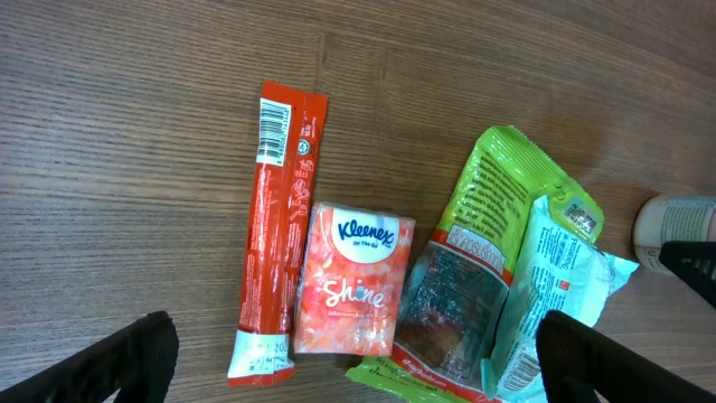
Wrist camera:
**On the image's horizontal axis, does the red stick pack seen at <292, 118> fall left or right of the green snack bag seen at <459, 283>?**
Left

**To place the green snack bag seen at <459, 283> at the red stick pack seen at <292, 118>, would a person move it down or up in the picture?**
Up

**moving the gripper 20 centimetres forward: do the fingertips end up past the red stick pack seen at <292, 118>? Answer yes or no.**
Yes

